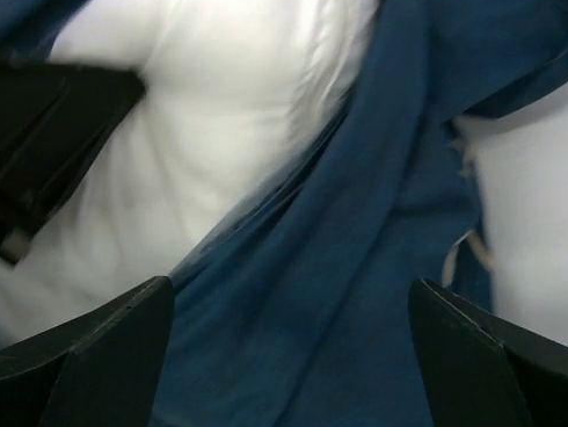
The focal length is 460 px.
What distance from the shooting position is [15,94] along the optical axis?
0.168 metres

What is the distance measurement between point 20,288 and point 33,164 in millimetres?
81

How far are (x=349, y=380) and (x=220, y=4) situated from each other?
186 mm

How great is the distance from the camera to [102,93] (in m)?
0.194

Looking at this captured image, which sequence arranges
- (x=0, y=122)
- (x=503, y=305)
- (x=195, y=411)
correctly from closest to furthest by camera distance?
1. (x=0, y=122)
2. (x=195, y=411)
3. (x=503, y=305)

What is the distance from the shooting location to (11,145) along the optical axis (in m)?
0.168

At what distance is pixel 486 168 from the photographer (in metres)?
0.324

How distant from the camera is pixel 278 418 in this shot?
226mm

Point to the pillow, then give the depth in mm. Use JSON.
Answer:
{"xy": [212, 87], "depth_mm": 195}

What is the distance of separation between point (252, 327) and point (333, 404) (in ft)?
0.197

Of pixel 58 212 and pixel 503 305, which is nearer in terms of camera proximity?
pixel 58 212

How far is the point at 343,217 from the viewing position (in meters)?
0.220

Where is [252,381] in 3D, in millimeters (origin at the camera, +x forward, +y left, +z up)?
(225, 16, -83)

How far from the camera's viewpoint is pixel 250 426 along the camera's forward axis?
22.5cm

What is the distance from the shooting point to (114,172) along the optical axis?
0.217m

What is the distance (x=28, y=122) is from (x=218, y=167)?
7.7cm

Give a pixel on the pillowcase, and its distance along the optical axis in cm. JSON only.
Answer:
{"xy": [374, 295], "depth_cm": 23.0}

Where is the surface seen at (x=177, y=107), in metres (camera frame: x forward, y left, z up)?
(0.204, 0.047, 0.047)

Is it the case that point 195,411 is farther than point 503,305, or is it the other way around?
point 503,305
